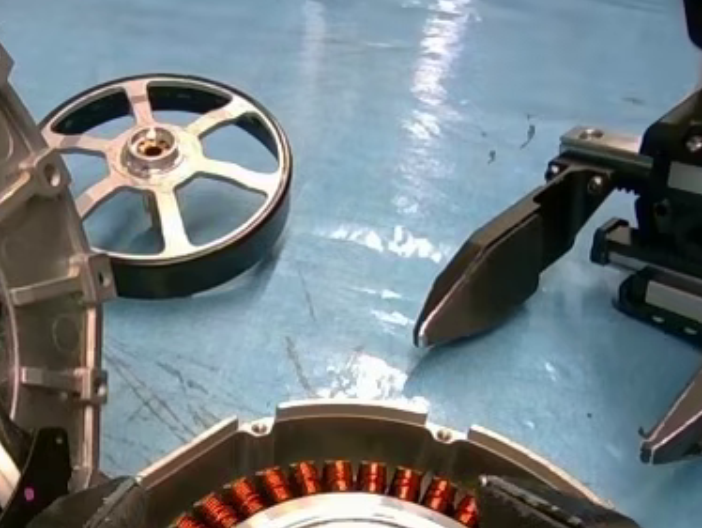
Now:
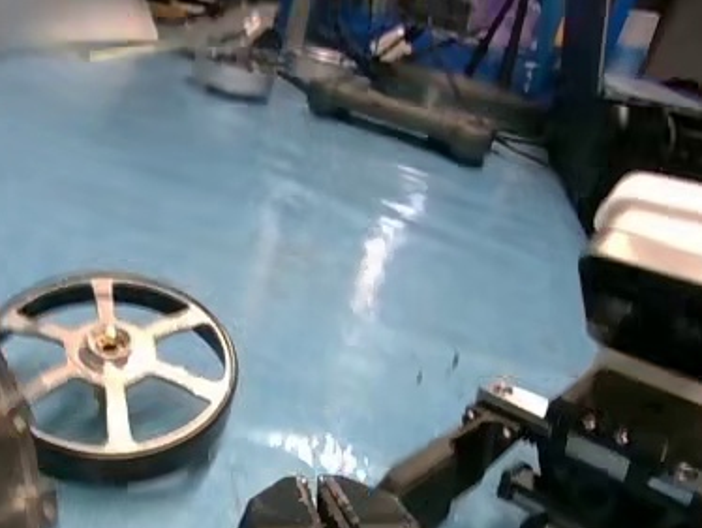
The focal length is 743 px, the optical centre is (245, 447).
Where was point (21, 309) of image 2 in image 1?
[55, 126]
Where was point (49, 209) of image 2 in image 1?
[73, 37]
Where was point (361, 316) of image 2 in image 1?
[422, 99]
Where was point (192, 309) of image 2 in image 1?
[235, 100]
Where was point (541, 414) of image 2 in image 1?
[636, 148]
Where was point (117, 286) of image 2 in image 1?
[152, 87]
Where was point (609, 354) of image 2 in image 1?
out of view
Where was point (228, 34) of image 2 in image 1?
out of view
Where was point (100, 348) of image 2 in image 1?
[142, 152]
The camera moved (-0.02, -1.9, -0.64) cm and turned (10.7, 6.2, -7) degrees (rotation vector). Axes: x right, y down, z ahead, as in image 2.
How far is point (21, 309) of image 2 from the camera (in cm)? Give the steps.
In image 1: (55, 126)
Lens distortion: small
Without the rotation = (55, 126) rotated by (-10.7, -6.2, 7) degrees = (13, 248)
Disparity in y = 248 - 309 = -61 px
Pixels from centre = 248 - 447 = -199 px
Depth = (focal length * move down - pixels from centre * move ahead) / disparity = (743 * (-1.9) - (-199) * (-0.64)) / (-61) = (-1411.7 - 127.36) / (-61) = -1539.06 / (-61) = 25.2 cm
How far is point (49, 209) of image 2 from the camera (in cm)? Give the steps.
In image 1: (73, 37)
Lens distortion: too large to triangulate
Depth by eye ~ 40.2 cm
